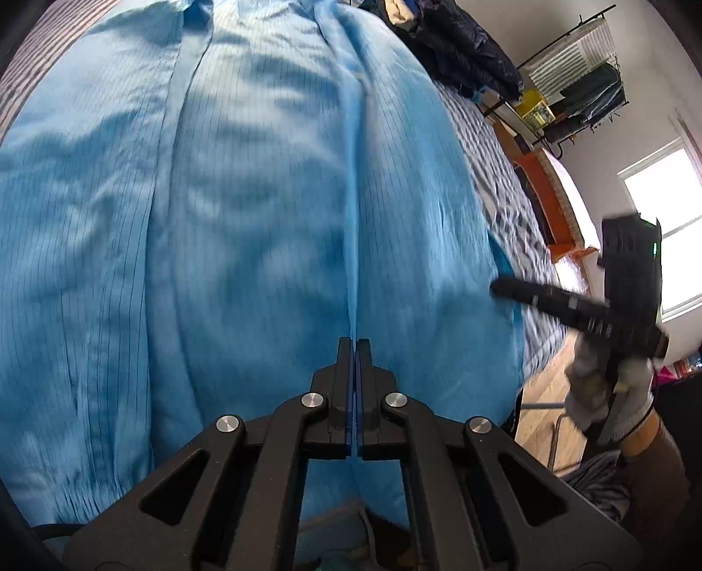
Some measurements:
- Which lies at a shorter distance from the camera: the surface at (263, 87) or the surface at (230, 153)? Answer in JSON.
- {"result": "surface at (230, 153)"}
- Which lies at a shorter distance from the camera: the surface at (268, 178) or the surface at (531, 338)? Answer in JSON.
- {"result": "surface at (268, 178)"}
- the camera and the surface at (316, 255) more than 0.07m apart? Answer in JSON.
- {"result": true}
- For the surface at (306, 211) and the surface at (213, 215), whose distance to the camera is larger? Answer in JSON.
- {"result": "surface at (306, 211)"}
- what is distance between the surface at (316, 255) and the surface at (263, 87)
In metres, please. Answer in JSON.
- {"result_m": 0.144}
